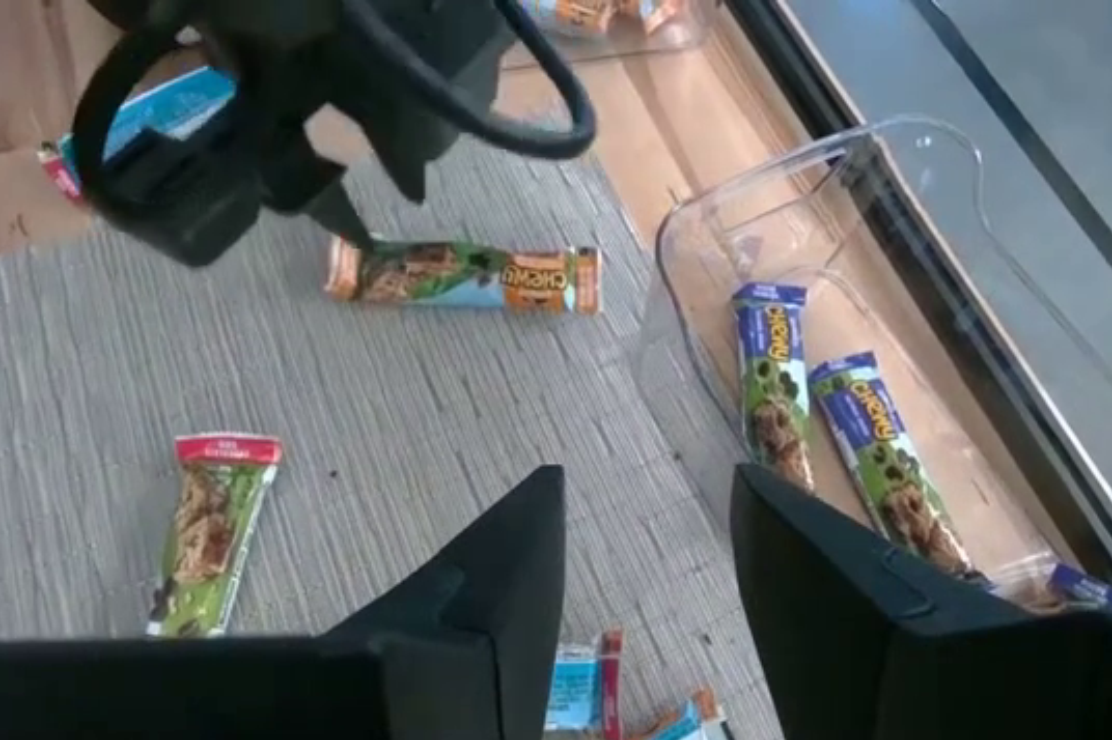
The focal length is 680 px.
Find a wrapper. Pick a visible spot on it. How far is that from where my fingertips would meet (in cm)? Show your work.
Where the fingertips would meet: pixel (646, 491), depth ≈ 10.9 cm
Wrapper: pixel (440, 272), depth ≈ 34.2 cm
Forward = object depth − fingertip depth = 34.2 − 10.9 = 23.3 cm
Right of the fingertips ≈ -8.1 cm
Down from the fingertips ≈ -7.1 cm
Total distance = √(forward² + right² + down²) = √(23.3² + (-8.1)² + (-7.1)²) = 25.7 cm
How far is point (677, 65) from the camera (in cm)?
44.5
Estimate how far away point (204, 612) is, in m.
0.271
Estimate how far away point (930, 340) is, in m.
0.385
